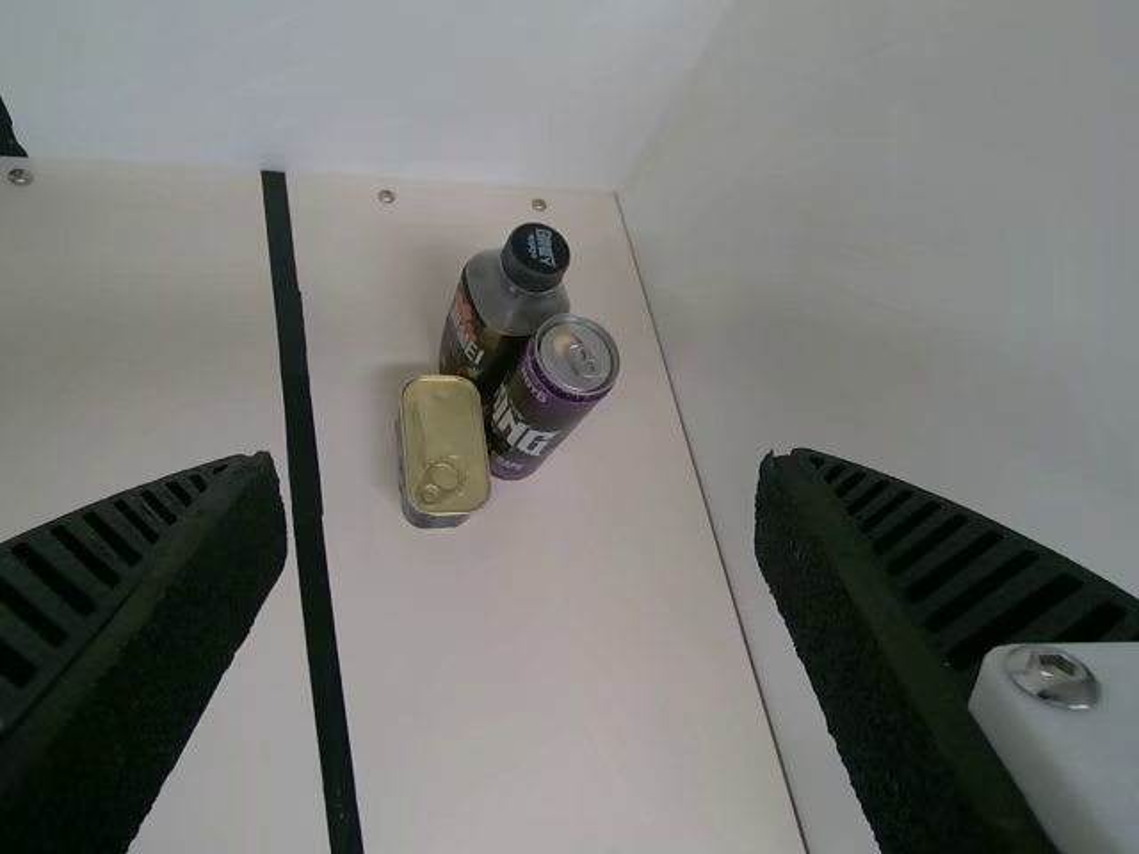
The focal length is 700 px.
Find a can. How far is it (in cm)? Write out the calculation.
Location: (563, 374)
Endpoints: (515, 371), (575, 426)
Apparent size = sqrt((575 - 515)^2 + (426 - 371)^2) = 81 px
Real size: about 5.1 cm
Distance = focal length * real size / apparent size = 700 * 5.1 / 81 = 44.1 cm
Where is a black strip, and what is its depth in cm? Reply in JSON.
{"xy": [342, 810], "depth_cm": 41.0}
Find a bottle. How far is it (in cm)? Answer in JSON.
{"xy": [511, 292], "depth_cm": 43.2}
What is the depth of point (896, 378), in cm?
41.3
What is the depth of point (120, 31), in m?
0.433
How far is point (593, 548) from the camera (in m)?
0.535
